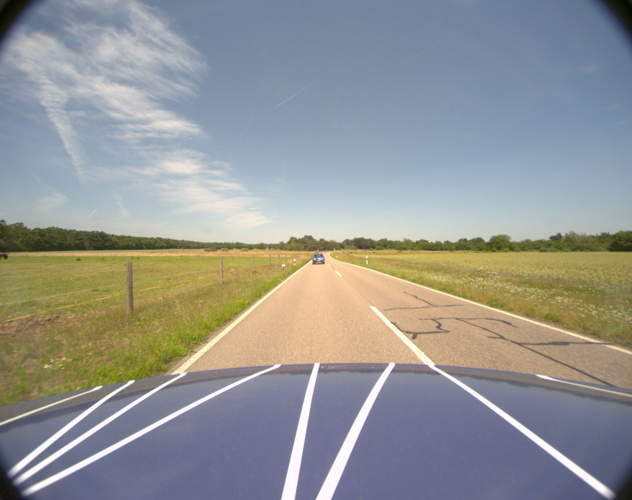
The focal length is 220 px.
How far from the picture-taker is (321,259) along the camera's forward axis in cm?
3321

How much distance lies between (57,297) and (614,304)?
64.4ft

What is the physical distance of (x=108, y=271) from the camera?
60.6 feet

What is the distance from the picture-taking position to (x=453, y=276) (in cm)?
1472

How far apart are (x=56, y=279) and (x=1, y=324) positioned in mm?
11158

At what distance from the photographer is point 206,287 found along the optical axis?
10424 mm

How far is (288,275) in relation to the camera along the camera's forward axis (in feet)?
51.7

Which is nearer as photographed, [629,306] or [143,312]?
[143,312]

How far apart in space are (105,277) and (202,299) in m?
12.3

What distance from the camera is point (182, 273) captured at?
17027 millimetres

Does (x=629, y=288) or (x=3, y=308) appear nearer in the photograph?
(x=3, y=308)

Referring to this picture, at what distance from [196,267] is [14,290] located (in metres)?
12.1

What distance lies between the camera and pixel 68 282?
12798mm

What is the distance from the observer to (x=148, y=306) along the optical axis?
22.5 feet

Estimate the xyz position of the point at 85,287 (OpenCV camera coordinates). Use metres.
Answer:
(-11.65, 1.76, 11.15)

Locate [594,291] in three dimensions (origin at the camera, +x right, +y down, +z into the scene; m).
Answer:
(10.49, 1.49, 8.38)

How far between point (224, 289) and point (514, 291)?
41.3ft

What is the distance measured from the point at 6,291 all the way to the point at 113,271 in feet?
28.7

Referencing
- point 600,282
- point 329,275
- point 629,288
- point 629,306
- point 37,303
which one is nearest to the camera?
point 629,306

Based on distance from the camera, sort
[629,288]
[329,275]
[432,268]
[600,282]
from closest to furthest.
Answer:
1. [629,288]
2. [600,282]
3. [329,275]
4. [432,268]

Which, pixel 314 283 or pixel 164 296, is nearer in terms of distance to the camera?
pixel 164 296

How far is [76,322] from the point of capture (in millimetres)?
5568

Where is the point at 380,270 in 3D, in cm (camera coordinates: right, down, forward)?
(503, 142, 1754)
